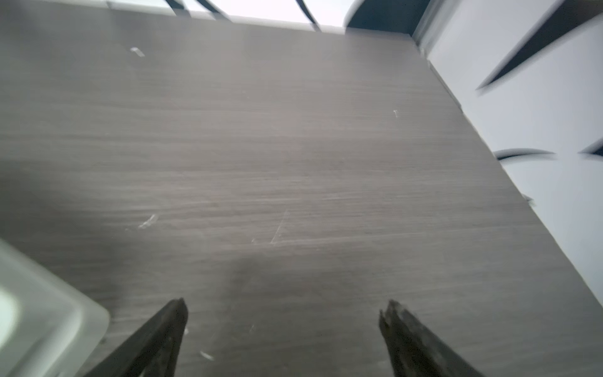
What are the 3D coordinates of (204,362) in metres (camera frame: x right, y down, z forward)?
(-0.047, 0.087, 0.114)

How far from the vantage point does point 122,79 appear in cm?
21.8

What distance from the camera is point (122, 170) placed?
0.165 m

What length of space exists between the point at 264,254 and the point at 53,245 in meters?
0.133

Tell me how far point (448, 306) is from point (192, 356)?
0.537 feet

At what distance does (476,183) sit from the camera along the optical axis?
21.2 cm

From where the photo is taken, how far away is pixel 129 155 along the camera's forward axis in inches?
6.80

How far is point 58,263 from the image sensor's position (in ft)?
0.424

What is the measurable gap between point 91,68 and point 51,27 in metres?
0.106

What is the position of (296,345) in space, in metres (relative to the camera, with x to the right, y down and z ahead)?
(0.003, 0.084, 0.122)

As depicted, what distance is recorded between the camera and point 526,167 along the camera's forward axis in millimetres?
259

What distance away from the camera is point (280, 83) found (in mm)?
253

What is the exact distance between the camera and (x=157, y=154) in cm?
17.7

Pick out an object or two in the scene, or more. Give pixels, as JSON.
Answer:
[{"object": "white box", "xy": [39, 320]}]

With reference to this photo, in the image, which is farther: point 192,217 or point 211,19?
point 211,19

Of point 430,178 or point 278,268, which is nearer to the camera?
point 278,268

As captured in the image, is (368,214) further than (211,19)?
No

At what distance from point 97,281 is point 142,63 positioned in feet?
0.723
